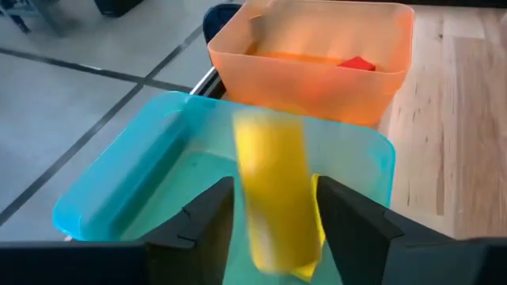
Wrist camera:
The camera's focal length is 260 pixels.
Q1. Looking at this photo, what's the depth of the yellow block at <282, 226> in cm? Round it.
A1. 10 centimetres

